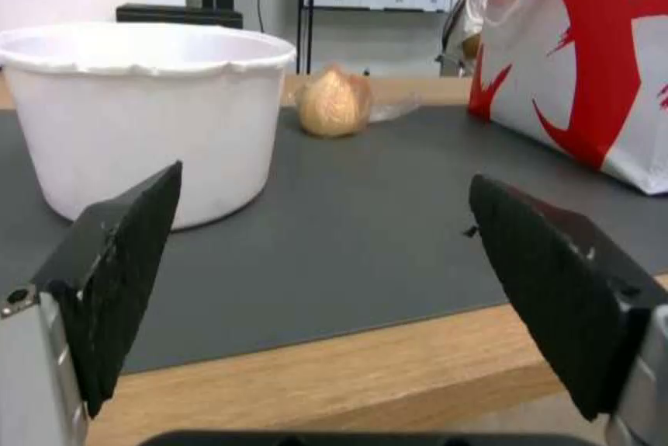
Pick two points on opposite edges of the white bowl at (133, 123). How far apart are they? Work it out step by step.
True size ~ 17.7 cm
Opposite edges: (18, 117), (275, 131)
Size in pixels = sqrt((275 - 18)**2 + (131 - 117)**2) = 257 px
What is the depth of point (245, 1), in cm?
269.9
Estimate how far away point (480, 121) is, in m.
0.562
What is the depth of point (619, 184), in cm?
38.7
